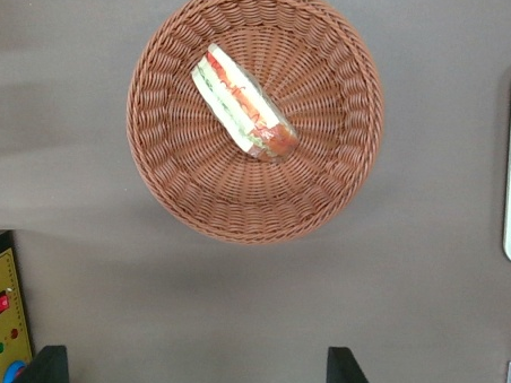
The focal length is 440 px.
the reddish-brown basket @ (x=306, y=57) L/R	Right.
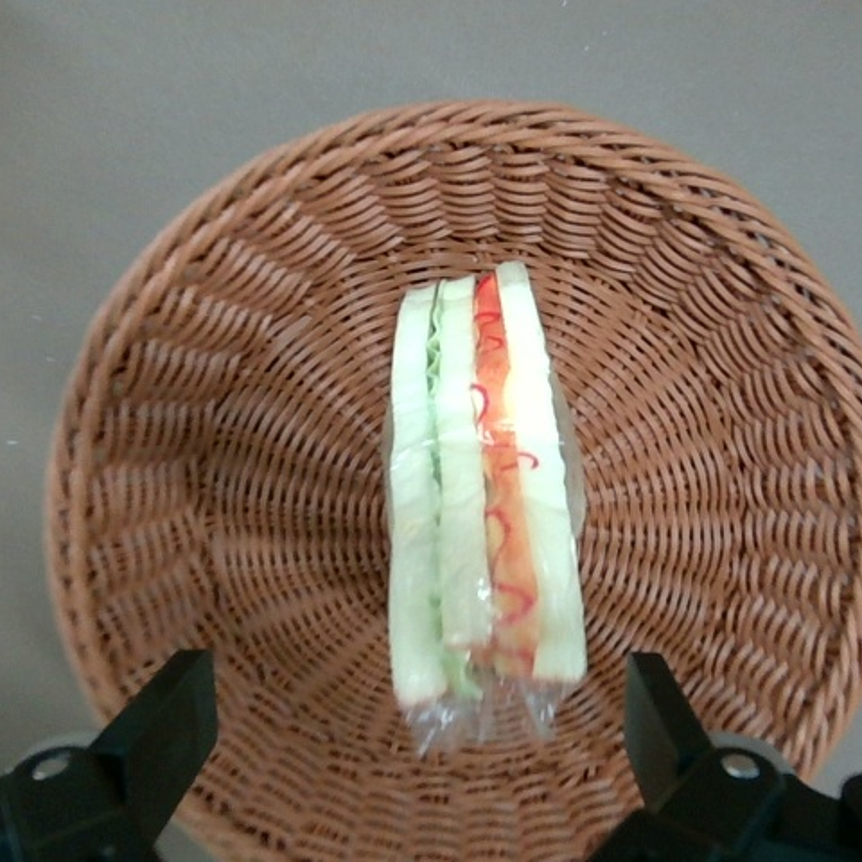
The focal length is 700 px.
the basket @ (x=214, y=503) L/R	Left.
